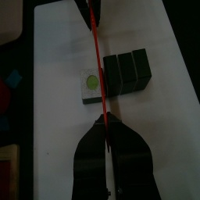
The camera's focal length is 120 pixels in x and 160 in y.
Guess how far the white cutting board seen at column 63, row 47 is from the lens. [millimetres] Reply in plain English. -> The white cutting board seen at column 63, row 47 sits 240 millimetres from the camera.
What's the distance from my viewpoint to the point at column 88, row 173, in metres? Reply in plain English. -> The point at column 88, row 173 has a depth from the camera of 0.072 metres.
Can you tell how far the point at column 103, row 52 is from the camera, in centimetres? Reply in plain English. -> Relative to the camera, the point at column 103, row 52 sits at a depth of 23.4 centimetres.
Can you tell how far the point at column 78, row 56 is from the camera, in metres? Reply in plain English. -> The z-distance from the camera to the point at column 78, row 56 is 0.234 metres.
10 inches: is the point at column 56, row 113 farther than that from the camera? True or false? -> false
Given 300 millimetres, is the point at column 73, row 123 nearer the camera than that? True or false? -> true
